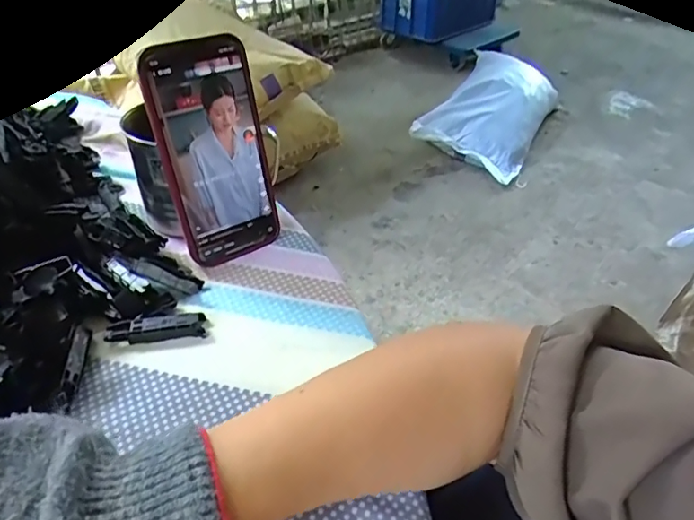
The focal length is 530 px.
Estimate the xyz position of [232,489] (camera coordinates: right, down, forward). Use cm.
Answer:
(-4.7, 9.5, 21.8)

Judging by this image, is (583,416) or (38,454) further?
(583,416)

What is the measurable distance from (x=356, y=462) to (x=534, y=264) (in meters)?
1.526

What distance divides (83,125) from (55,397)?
382mm

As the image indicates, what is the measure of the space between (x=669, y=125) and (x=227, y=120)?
235.7 cm

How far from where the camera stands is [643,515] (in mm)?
218

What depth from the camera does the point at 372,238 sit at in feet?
5.840

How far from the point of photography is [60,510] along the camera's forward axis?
19.2 centimetres

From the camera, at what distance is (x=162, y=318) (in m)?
0.355

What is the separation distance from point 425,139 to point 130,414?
2.005 metres

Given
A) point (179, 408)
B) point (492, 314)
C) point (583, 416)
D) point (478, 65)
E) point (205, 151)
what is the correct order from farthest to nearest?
point (478, 65), point (492, 314), point (205, 151), point (179, 408), point (583, 416)

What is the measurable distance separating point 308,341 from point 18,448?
7.08 inches

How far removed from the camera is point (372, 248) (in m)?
1.731

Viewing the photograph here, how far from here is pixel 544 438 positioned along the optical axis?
24.1 centimetres

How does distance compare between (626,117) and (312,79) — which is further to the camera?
(626,117)

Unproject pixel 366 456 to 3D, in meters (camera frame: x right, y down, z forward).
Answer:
(0.009, 0.092, 0.246)

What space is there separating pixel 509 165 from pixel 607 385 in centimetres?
196.8

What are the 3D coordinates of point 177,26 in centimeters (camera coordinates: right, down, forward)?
(-56.3, -77.6, 174.8)

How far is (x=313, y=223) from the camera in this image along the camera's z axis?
192.5cm

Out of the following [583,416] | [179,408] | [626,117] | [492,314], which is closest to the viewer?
[583,416]

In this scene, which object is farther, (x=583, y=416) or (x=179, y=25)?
(x=179, y=25)

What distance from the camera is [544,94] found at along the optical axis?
2317mm

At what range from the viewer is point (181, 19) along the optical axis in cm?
172.0
